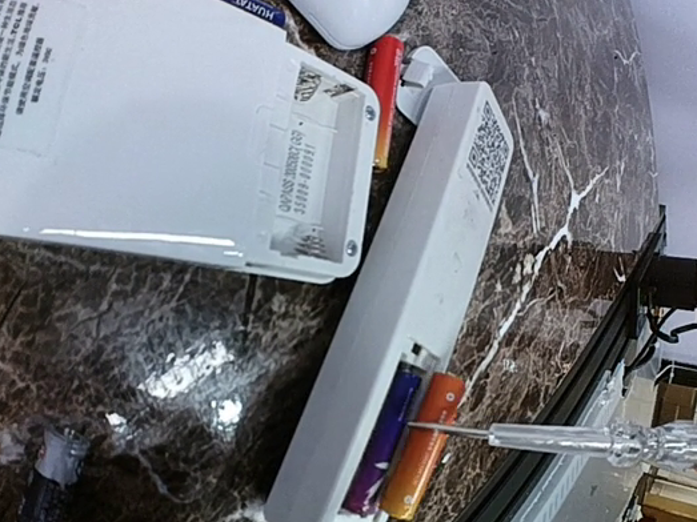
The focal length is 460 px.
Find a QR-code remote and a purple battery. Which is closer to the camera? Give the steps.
QR-code remote: at (489, 152), depth ≈ 13.5 cm
Purple battery: at (361, 498), depth ≈ 11.4 cm
Depths: 11.4 < 13.5
Closer to the camera: purple battery
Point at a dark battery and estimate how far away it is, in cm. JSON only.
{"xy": [53, 477], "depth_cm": 7.4}
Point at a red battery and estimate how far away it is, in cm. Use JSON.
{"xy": [388, 51], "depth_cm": 11.9}
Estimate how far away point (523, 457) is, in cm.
24.6
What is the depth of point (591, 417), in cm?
32.9
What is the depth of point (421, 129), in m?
0.129
